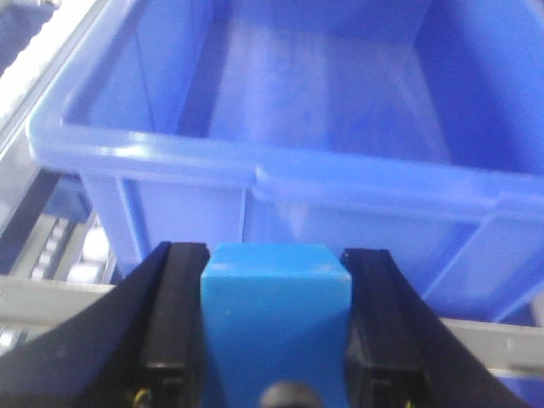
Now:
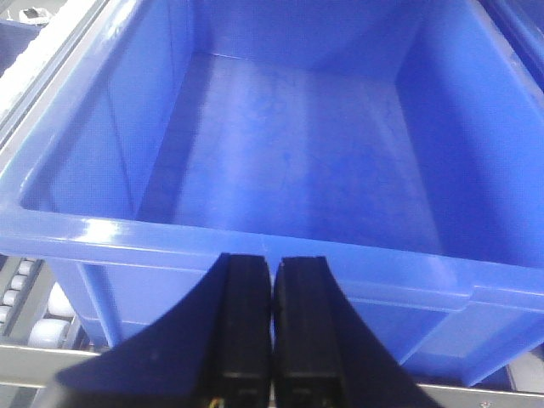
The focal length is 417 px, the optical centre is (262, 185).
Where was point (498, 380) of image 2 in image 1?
[522, 317]
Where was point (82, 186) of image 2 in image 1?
[115, 123]
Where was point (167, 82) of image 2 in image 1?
[189, 43]
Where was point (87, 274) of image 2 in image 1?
[127, 194]
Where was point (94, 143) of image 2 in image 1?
[126, 83]
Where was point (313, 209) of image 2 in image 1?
hidden
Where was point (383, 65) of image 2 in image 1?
[402, 26]
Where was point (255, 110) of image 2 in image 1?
[274, 73]
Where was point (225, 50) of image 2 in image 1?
[243, 16]
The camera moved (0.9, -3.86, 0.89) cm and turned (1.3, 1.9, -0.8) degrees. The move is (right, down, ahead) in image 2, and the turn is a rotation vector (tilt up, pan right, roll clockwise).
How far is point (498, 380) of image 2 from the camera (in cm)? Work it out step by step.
In image 1: (522, 317)
Lens distortion: small
Corrected for the turn = (522, 317) rotated by (-1.3, -1.9, 0.8) degrees = (503, 328)
Parallax in y = 328 − 380 = -52 px
Pixels from centre = 328 − 185 = 143 px
Depth = (focal length × move down − pixels from centre × move ahead) / parallax = (417 × (-3.86) − 143 × 0.89) / (-52) = (-1609.62 − 127.27) / (-52) = -1736.89 / (-52) = 33.4 cm
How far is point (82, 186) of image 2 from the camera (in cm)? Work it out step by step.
In image 1: (115, 123)
Lens distortion: small
Corrected for the turn = (115, 123) rotated by (-1.3, -1.9, 0.8) degrees = (101, 130)
Parallax in y = 130 − 186 = -56 px
Pixels from centre = 130 − 185 = -55 px
Depth = (focal length × move down − pixels from centre × move ahead) / parallax = (417 × (-3.86) − (-55) × 0.89) / (-56) = (-1609.62 − (-48.95)) / (-56) = -1560.67 / (-56) = 27.9 cm
